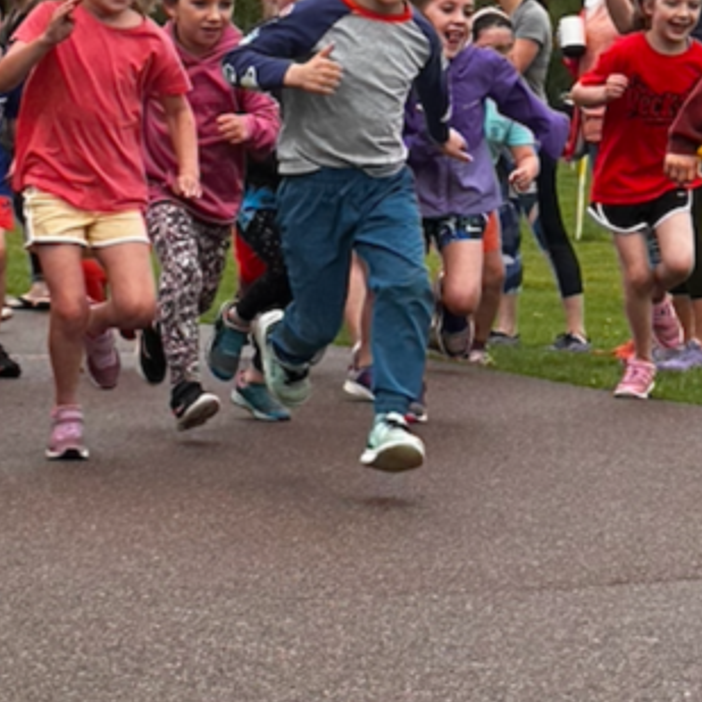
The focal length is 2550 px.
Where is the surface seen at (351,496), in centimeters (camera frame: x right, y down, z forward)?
(0, 44, 781)

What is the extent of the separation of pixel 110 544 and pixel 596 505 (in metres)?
1.55

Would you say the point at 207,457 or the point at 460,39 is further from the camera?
the point at 460,39

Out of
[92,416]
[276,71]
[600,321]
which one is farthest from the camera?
[600,321]

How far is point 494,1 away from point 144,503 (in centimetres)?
620

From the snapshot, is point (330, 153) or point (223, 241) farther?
point (223, 241)

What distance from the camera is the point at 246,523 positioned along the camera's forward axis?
7249mm

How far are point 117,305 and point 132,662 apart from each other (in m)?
3.55

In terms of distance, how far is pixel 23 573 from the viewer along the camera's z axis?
254 inches

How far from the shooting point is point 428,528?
283 inches

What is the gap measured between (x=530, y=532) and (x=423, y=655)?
5.29 feet

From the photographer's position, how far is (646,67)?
11005 millimetres

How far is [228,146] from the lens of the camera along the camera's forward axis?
1022cm

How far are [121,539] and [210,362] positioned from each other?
351 centimetres

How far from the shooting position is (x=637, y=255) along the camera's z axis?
1095 centimetres

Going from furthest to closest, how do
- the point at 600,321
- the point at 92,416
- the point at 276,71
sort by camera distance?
the point at 600,321, the point at 92,416, the point at 276,71

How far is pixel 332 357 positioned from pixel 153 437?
10.8 feet

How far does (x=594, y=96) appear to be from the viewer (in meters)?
10.8

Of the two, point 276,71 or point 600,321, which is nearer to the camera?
point 276,71

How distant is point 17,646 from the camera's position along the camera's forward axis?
5.63m

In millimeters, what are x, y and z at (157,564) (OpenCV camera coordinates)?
(-496, 547, 6580)

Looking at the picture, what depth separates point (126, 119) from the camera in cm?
894

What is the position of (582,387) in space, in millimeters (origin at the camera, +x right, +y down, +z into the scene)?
(987, 152, 11032)
